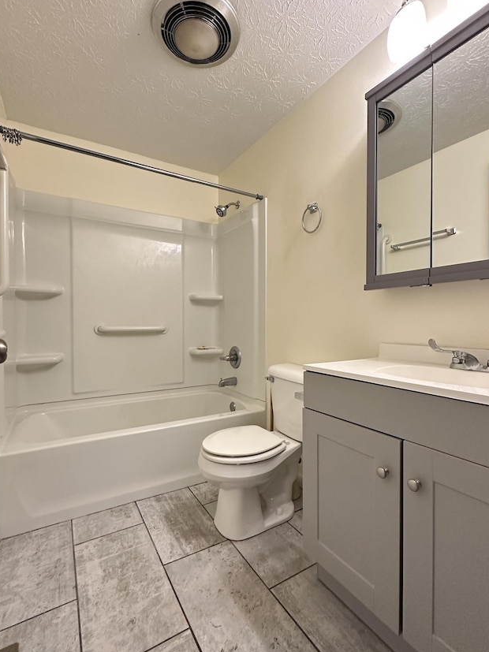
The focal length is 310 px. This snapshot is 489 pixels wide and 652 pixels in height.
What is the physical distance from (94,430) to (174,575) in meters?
1.30

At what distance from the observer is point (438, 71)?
1.15 meters

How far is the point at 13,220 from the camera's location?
6.15 ft

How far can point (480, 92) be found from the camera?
1.07 m

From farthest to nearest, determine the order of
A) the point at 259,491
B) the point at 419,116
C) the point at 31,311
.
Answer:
the point at 31,311 → the point at 259,491 → the point at 419,116

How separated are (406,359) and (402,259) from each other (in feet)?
1.36

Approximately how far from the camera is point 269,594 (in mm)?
1138

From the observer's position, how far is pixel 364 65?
1.48 meters

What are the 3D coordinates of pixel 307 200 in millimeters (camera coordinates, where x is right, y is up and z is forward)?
(374, 739, 1821)

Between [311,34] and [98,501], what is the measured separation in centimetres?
253

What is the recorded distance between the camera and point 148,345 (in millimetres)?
2500

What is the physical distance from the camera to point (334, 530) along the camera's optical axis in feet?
3.41

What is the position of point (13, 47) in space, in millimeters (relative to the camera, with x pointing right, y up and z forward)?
(-1078, 1300, 1444)

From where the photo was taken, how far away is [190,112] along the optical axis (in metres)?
1.91

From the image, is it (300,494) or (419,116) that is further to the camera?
(300,494)

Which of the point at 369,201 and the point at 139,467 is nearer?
the point at 369,201

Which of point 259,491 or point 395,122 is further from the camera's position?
point 259,491

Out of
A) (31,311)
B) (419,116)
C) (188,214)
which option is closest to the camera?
(419,116)

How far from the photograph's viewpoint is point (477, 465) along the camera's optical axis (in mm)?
693

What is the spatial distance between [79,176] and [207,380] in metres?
1.87

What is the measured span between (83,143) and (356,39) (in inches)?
73.3

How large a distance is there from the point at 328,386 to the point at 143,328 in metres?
1.71

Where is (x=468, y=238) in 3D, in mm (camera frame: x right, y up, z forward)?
(781, 305, 1081)
